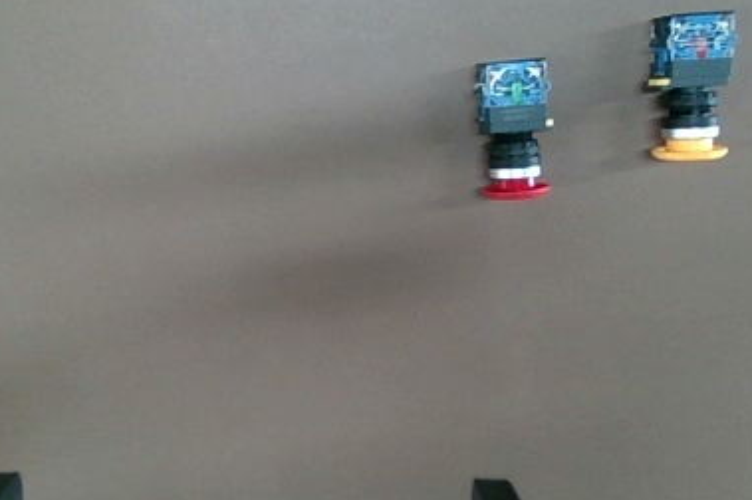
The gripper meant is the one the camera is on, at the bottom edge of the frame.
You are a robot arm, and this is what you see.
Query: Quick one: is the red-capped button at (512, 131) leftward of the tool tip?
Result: No
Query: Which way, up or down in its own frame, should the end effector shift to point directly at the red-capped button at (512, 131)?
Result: up
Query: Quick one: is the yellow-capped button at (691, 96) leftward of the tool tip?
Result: No
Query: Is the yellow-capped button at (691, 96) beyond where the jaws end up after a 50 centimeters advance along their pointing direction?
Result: No
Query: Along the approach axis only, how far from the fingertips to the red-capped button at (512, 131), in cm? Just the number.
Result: 28.1
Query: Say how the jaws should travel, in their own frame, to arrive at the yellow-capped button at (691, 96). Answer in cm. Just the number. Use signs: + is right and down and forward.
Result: (22.6, -9.7, 26.8)
